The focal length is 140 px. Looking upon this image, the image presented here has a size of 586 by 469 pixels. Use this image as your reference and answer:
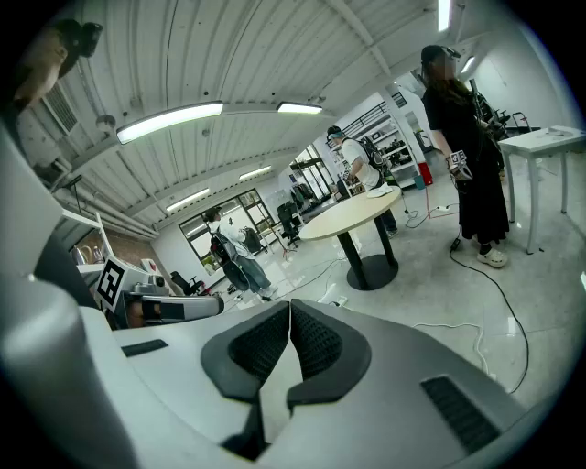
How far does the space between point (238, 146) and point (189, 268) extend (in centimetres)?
419.1

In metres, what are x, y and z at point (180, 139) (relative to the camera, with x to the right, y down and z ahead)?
(-1.746, -1.463, 1.643)

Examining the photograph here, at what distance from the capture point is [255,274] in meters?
2.071

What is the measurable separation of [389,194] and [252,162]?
12.867 feet

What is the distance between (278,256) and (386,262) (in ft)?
9.296

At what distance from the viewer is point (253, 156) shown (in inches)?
150.91

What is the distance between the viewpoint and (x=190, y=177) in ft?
9.319

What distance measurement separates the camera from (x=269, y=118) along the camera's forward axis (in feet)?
8.120

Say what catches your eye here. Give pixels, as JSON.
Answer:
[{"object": "distance", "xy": [352, 216]}]

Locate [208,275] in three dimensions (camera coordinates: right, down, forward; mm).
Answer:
(-2871, 1580, 4375)

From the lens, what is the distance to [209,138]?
208.0 centimetres

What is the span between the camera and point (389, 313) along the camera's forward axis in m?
0.828

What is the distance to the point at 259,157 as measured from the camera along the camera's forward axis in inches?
157.95

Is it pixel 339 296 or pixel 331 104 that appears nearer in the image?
pixel 339 296

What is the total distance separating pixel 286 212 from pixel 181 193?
297.9 cm

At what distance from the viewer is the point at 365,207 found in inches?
37.58

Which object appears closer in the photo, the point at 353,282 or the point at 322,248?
the point at 353,282

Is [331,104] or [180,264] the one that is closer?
[331,104]
